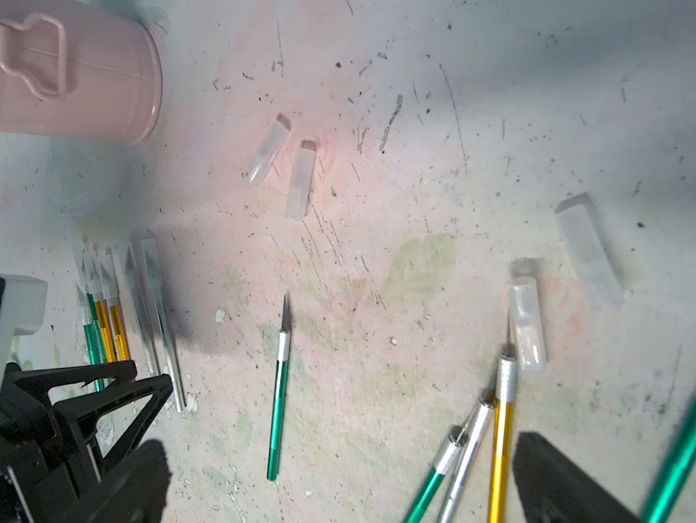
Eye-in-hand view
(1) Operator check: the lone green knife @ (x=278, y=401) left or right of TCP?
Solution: left
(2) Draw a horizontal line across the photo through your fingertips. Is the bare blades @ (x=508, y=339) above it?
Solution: yes
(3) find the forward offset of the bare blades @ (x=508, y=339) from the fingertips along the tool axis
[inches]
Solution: around 3.0 in
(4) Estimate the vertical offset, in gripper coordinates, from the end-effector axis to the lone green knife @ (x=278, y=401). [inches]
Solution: down: 4.7 in
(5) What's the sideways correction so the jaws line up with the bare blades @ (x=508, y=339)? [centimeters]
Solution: right: 8.5 cm
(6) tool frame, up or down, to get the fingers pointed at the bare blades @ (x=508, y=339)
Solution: down
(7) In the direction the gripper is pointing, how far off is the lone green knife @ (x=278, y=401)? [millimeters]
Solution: around 121 mm
